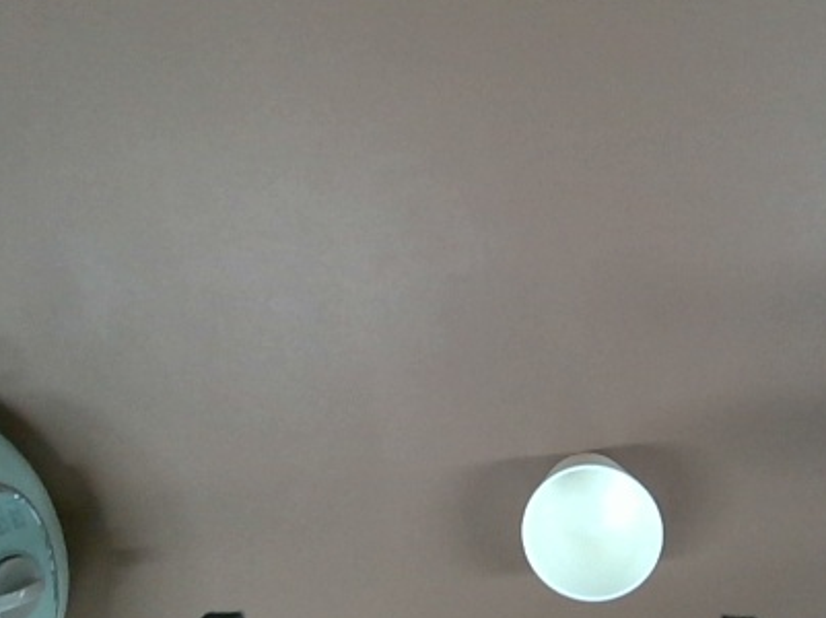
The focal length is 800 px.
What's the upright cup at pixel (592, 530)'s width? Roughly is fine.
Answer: About 0.08 m.
